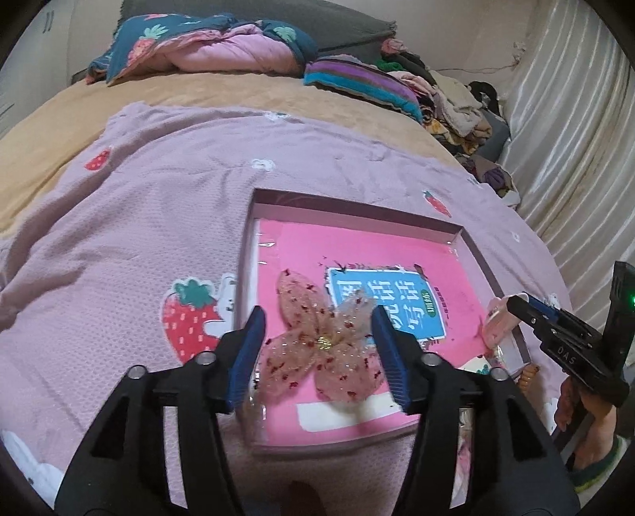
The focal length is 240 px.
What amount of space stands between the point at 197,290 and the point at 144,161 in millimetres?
217

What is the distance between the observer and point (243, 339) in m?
0.09

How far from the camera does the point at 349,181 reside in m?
0.36

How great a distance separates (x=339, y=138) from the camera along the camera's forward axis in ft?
1.53

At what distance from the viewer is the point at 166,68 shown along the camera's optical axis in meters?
0.68

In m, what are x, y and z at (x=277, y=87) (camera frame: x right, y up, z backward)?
(-0.144, 0.599, -0.729)

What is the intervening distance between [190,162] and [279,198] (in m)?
0.14

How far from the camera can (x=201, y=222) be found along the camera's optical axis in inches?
8.82

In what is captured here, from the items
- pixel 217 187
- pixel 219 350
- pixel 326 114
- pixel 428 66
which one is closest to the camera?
pixel 219 350

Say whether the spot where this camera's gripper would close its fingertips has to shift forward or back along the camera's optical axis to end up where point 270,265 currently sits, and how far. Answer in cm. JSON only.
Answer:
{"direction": "forward", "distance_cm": 9.4}

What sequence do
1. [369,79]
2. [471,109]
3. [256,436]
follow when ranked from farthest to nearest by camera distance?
1. [471,109]
2. [369,79]
3. [256,436]

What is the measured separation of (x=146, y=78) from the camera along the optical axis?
62.1cm

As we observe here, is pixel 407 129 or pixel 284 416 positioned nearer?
pixel 284 416

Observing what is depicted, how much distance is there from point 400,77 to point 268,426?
5.600ft

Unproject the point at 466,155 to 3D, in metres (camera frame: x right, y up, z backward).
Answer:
(1.079, 0.703, -1.431)

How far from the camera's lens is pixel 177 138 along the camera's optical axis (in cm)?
30.8

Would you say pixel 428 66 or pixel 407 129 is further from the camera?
pixel 428 66

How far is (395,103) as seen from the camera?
37.10 inches

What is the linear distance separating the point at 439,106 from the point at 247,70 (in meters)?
1.25

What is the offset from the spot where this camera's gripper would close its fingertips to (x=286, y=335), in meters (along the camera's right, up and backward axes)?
(-0.019, -0.018, -0.019)

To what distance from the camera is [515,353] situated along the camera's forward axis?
0.20 metres

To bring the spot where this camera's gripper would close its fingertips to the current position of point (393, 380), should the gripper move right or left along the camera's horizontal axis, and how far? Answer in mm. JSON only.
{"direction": "right", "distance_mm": 29}

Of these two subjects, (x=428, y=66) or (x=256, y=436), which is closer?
(x=256, y=436)

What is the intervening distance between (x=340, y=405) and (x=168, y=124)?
45.2 centimetres

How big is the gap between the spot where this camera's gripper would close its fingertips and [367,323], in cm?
5.5

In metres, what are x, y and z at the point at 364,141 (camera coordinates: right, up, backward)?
(0.106, 0.250, -0.501)

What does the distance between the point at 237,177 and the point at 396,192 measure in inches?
9.84
